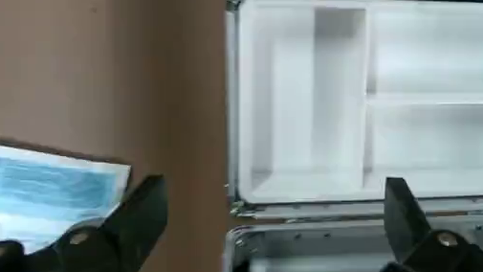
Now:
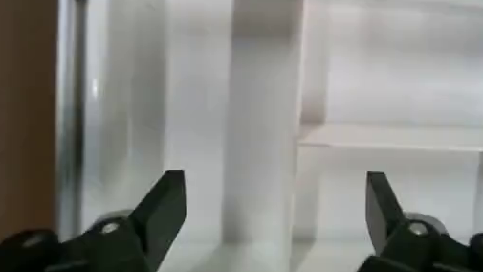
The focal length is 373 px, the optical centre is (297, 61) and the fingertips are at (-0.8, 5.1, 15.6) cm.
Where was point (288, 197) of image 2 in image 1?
[356, 142]
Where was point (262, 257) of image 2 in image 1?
[338, 180]
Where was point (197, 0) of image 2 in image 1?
[295, 16]
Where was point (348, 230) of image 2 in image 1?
[393, 163]
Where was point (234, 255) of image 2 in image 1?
[320, 179]
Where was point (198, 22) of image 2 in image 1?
[294, 28]
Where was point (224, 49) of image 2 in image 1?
[312, 46]
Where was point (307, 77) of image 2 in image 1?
[369, 63]
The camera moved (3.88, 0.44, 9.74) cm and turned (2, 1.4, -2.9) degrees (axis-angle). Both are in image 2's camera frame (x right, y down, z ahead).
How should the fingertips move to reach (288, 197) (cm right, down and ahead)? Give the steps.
Same point in image 1: (356, 142)
Lens distortion: small
With the camera's turn undone = (356, 142) rotated by (-2, -1.4, 2.9) degrees = (343, 158)
Shift in x = 343 - 288 = 55 px
Pixels from centre = 343 - 297 = 46 px
Depth = (focal length · move right - pixels from centre · move ahead) / shift = (373 · 3.88 - 46 · 9.74) / 55 = (1447.24 - 448.04) / 55 = 999.2 / 55 = 18.2 cm
Right of the camera = (x - centre x) · depth / focal length = (288 - 297) · 18.2 / 373 = -0.4 cm
Down from the camera = (y - centre y) · depth / focal length = (197 - 61) · 18.2 / 373 = 6.6 cm
Offset = (right, down, depth) - fingertips = (-0.4, 6.6, 18.2) - (-0.8, 5.1, 15.6) = (0.4, 1.5, 2.6) cm
Between the fingers? no
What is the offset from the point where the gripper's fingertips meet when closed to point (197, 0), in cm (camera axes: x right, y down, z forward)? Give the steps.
Same point in image 1: (295, 16)
Lens distortion: small
With the camera's turn undone = (295, 16) rotated by (-2, -1.4, 2.9) degrees = (288, 29)
Shift in x = 288 - 197 = 91 px
Pixels from centre = 288 - 297 = -9 px
Depth = (focal length · move right - pixels from centre · move ahead) / shift = (373 · 3.88 - (-9) · 9.74) / 91 = (1447.24 - (-87.66)) / 91 = 1534.9 / 91 = 16.9 cm
Right of the camera = (x - centre x) · depth / focal length = (197 - 297) · 16.9 / 373 = -4.5 cm
Down from the camera = (y - centre y) · depth / focal length = (0 - 61) · 16.9 / 373 = -2.8 cm
Offset = (right, down, depth) - fingertips = (-4.5, -2.8, 16.9) - (-0.8, 5.1, 15.6) = (-3.7, -7.9, 1.3) cm
Between the fingers? no
